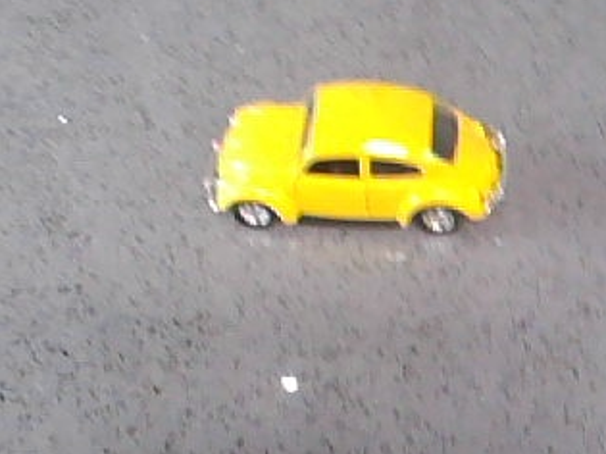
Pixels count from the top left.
[INFO] the small rounded toy beetle car seen at (372, 151) aperture needed: 4.9cm
[INFO] the small rounded toy beetle car seen at (372, 151) tip-to-tip length: 10.9cm
